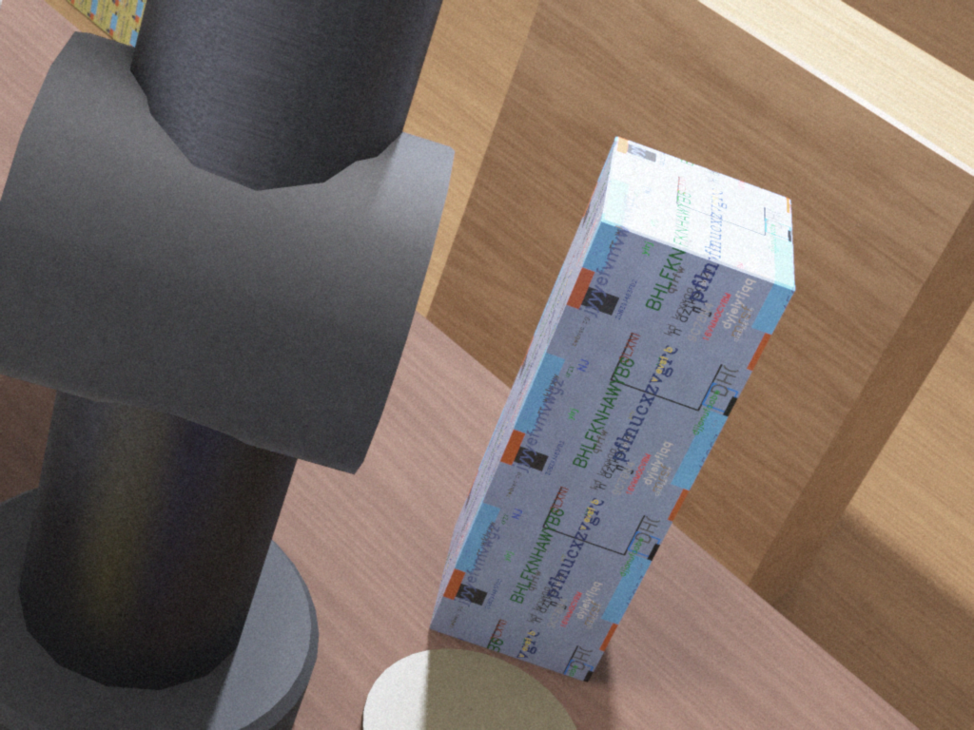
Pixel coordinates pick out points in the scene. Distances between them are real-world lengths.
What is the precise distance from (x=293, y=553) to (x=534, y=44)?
1267 millimetres

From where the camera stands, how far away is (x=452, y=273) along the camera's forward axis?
6.564 ft

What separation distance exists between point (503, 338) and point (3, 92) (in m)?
1.166

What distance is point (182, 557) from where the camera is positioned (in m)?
0.479

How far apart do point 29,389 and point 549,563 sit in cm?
24.5

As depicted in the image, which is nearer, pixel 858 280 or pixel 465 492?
pixel 465 492

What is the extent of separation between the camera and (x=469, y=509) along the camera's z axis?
635mm

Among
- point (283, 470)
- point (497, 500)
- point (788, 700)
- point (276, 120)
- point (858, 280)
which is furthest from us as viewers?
point (858, 280)

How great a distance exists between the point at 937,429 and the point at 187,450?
219.8 centimetres

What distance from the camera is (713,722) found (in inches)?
25.08

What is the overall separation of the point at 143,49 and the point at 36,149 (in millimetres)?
42

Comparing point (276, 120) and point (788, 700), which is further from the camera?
point (788, 700)

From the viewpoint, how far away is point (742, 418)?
1.761m

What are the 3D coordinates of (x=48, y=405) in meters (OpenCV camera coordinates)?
(-0.192, 0.018, 0.663)

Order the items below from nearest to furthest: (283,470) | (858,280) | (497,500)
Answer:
(283,470) → (497,500) → (858,280)

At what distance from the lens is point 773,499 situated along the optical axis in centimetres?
176.3

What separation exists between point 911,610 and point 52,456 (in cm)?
178.6

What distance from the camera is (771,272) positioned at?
1.702ft

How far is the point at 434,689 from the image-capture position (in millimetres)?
598

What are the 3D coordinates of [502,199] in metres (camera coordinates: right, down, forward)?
(0.020, -0.209, 1.908)

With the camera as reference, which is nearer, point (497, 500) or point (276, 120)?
point (276, 120)

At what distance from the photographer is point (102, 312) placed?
0.410 m

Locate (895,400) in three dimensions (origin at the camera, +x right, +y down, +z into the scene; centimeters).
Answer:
(48.6, 4.2, 180.3)
